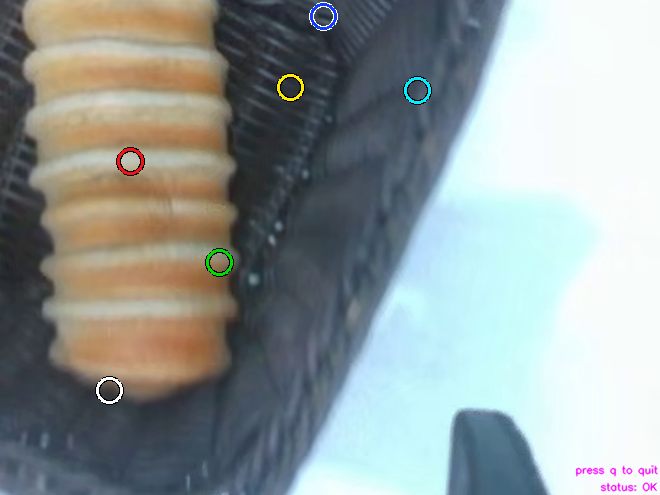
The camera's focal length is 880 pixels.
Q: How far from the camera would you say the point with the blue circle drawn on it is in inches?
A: 12.2 inches
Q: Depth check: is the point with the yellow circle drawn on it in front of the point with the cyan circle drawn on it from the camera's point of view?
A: nope
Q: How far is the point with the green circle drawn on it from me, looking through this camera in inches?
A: 10.8 inches
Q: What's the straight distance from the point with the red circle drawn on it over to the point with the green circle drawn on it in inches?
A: 1.6 inches
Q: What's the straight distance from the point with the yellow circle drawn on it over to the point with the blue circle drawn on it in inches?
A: 1.1 inches
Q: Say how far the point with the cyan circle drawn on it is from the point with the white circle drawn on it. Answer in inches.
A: 5.0 inches
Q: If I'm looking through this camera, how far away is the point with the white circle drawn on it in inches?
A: 10.4 inches
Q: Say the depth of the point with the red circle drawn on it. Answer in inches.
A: 10.5 inches
